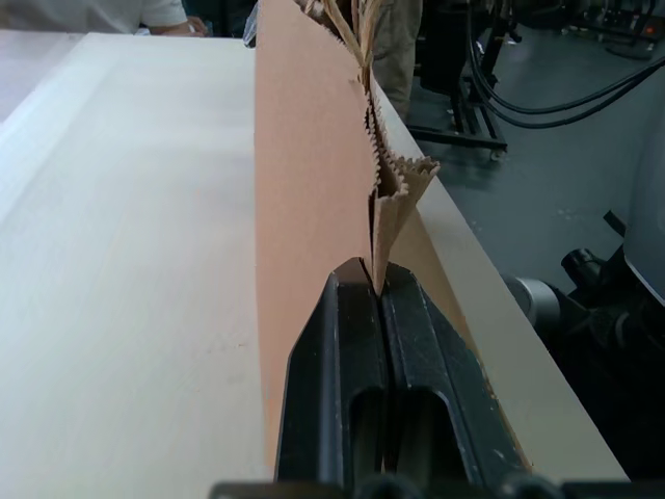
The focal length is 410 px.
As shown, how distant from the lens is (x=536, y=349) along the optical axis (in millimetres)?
213

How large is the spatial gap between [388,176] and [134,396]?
0.17 metres

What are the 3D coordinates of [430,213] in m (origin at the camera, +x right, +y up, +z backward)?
(0.069, 0.028, -0.291)

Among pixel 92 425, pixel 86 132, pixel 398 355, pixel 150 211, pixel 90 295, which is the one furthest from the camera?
pixel 86 132

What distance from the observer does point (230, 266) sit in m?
0.24

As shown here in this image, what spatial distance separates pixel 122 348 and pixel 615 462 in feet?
0.75

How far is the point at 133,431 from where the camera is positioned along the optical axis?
0.17 metres

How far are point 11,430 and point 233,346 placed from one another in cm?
9.4

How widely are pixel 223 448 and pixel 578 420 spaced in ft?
0.52

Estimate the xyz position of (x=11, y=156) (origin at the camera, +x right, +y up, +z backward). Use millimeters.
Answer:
(-240, 72, -298)

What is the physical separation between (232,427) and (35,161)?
258 mm

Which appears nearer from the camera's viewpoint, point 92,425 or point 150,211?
point 92,425

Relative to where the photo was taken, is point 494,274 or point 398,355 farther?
point 494,274

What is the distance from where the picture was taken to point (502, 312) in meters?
0.23

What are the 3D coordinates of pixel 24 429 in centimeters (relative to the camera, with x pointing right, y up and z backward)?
(-12.7, -7.3, -16.4)

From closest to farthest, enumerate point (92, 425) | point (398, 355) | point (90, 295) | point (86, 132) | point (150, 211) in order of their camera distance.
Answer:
point (398, 355)
point (92, 425)
point (90, 295)
point (150, 211)
point (86, 132)

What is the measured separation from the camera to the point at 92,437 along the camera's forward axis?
0.17 metres

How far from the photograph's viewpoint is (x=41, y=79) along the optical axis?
0.41 meters

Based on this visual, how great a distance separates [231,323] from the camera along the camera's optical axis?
0.692ft

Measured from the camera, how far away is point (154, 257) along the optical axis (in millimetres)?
240

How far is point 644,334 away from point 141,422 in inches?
14.78

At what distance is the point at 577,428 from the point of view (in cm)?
18.4
